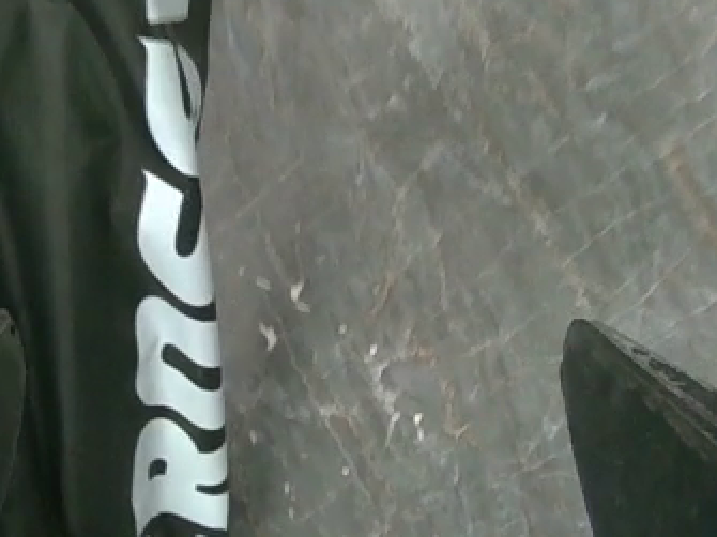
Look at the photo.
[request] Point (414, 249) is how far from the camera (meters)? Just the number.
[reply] 0.352
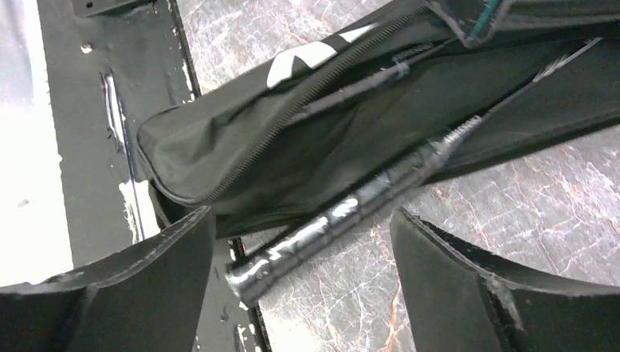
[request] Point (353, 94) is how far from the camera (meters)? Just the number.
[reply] 0.233
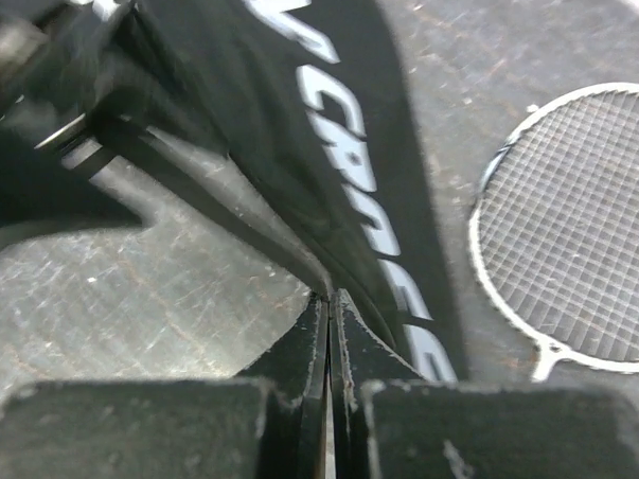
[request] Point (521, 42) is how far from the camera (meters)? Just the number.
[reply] 0.417
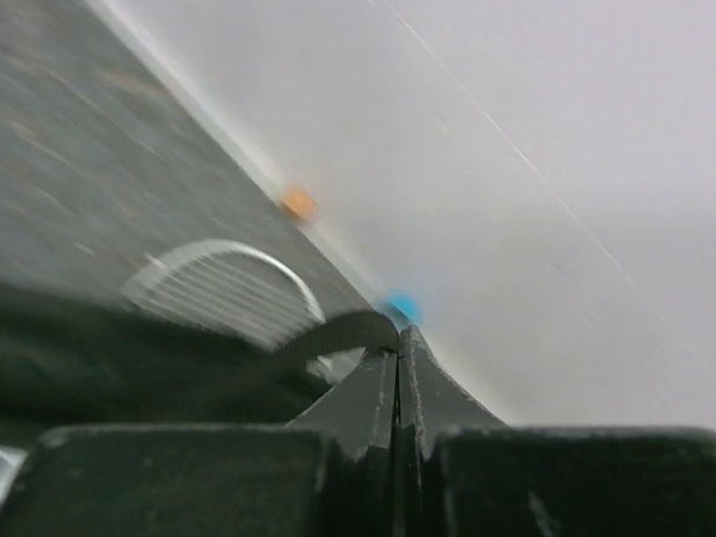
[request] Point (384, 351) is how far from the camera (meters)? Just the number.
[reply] 0.119
